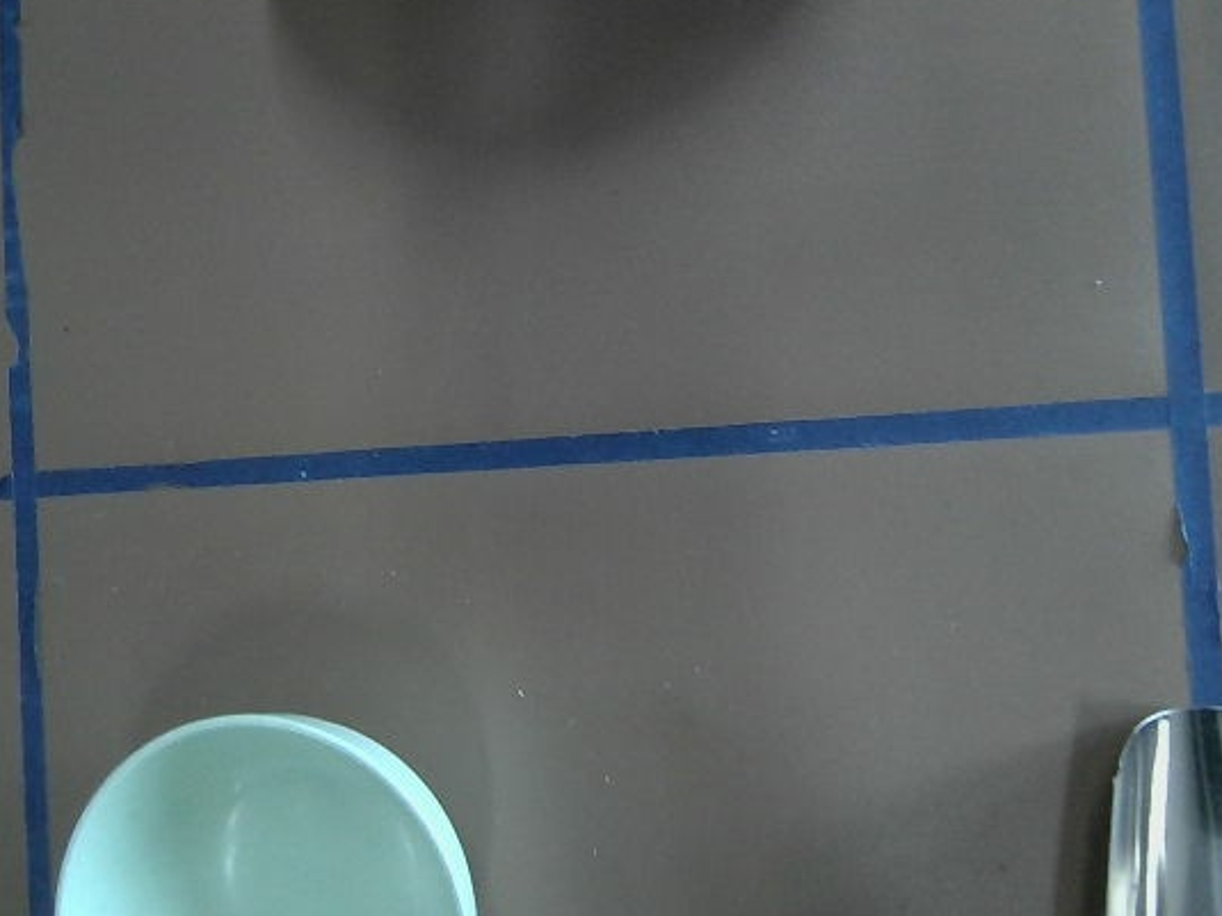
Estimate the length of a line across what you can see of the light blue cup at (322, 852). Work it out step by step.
Real size ~ 12.3 cm
Opposite edges: (67, 852), (462, 852)
Apparent size = 462 - 67 = 395 px
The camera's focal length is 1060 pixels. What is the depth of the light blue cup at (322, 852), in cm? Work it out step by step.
Depth = focal length * real size / apparent size = 1060 * 12.3 / 395 = 33.0 cm
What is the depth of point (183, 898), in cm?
36.2
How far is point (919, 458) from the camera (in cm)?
33.5
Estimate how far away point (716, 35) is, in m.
0.350
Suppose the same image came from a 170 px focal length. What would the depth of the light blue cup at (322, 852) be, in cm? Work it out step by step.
Depth = focal length * real size / apparent size = 170 * 12.3 / 395 = 5.3 cm
